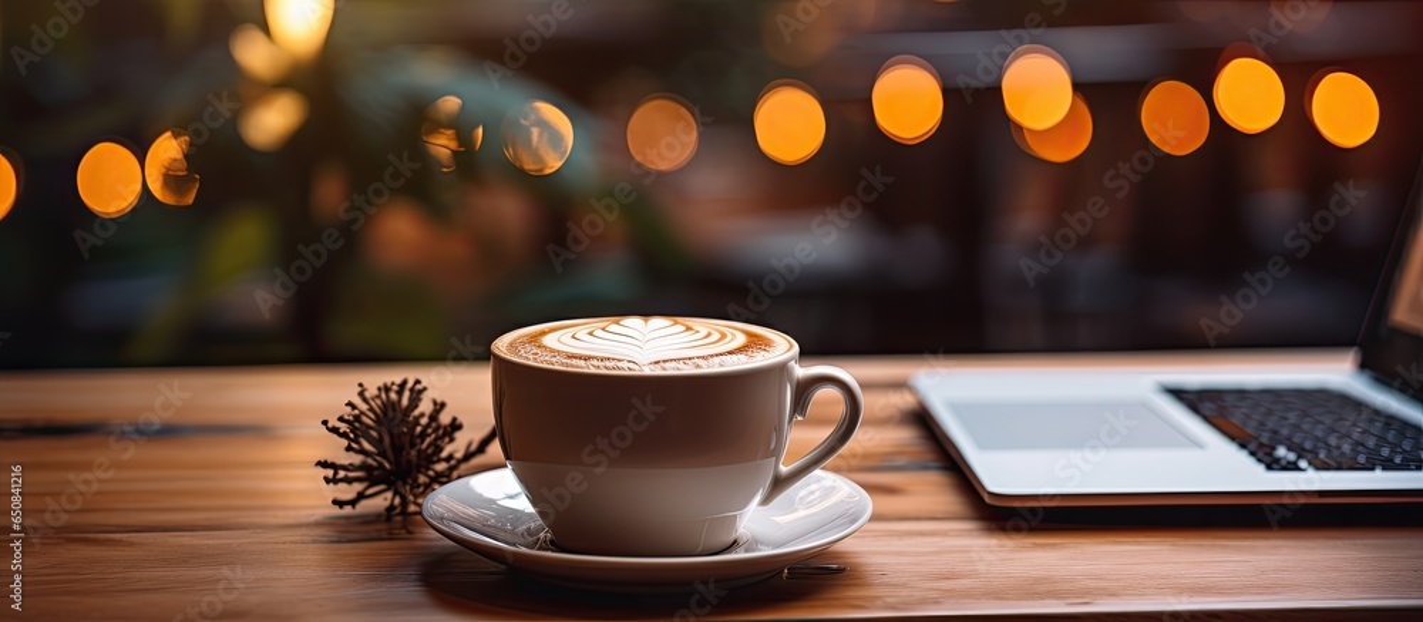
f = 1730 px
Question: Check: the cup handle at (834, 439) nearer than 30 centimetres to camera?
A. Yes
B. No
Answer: B

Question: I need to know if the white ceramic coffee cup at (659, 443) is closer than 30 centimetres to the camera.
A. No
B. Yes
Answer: A

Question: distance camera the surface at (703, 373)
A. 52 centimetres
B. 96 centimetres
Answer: A

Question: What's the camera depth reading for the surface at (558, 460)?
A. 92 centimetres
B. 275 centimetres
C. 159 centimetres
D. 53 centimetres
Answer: D

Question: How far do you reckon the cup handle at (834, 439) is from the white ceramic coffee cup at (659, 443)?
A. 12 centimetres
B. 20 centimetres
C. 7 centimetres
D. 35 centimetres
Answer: C

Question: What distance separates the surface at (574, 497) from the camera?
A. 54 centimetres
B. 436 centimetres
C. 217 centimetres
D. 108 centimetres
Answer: A

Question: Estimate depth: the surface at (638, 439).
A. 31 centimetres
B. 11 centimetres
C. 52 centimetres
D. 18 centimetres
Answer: C

